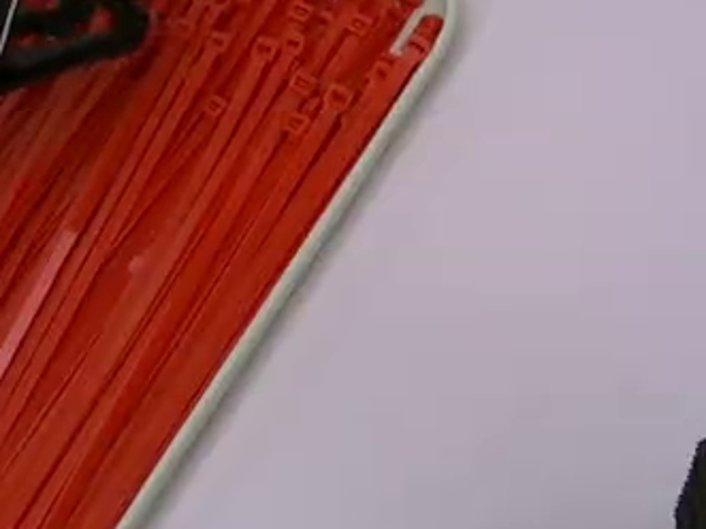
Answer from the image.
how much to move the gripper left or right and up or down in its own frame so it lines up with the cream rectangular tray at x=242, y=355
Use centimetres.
Go 1.4 centimetres to the left and 9.8 centimetres down.
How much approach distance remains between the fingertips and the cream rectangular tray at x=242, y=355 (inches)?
That'd be 6.1 inches.
